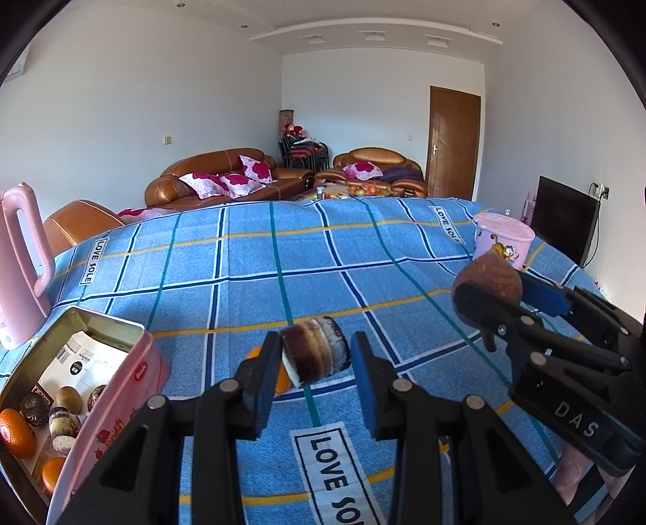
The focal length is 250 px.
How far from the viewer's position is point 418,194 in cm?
285.5

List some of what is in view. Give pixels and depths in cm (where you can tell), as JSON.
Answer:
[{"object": "blue checked counter", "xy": [250, 283], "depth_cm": 28.0}, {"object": "orange", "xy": [281, 382]}, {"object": "open pink tin", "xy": [133, 388], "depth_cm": 12.5}]

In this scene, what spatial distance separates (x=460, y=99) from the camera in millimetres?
2723

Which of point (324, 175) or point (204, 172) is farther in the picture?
point (324, 175)

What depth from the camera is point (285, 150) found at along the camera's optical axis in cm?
360.3

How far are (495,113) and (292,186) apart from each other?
336.0 centimetres

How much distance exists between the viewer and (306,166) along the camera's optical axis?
3.561m

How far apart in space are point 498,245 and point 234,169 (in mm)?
2928

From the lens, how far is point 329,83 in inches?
129.21

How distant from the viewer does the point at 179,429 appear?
0.061 m

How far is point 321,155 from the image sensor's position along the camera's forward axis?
144.16 inches

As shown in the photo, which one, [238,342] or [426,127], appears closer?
[238,342]

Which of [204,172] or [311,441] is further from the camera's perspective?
[204,172]

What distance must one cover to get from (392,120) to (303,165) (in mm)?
1666

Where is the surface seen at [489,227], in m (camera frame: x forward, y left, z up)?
(0.274, -0.238, 0.067)

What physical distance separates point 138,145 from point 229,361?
2.628 meters

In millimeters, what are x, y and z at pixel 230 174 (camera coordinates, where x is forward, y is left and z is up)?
(2381, 920, 1090)

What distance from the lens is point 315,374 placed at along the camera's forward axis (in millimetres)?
114
